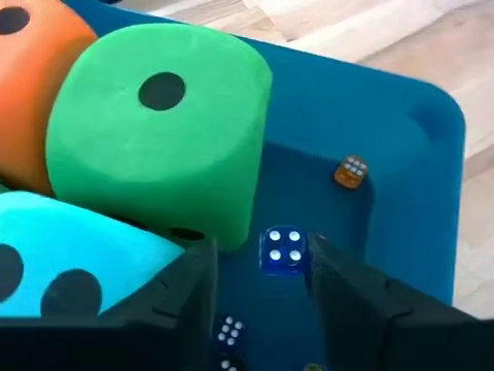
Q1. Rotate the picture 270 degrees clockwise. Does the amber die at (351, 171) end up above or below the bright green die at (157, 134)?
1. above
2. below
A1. 1

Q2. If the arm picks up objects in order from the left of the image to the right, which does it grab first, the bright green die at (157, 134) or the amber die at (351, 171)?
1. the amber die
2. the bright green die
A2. 2

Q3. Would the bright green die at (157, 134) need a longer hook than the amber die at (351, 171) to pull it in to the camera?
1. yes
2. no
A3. 2

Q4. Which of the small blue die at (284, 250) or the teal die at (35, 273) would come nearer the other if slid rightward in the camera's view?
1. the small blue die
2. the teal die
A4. 2

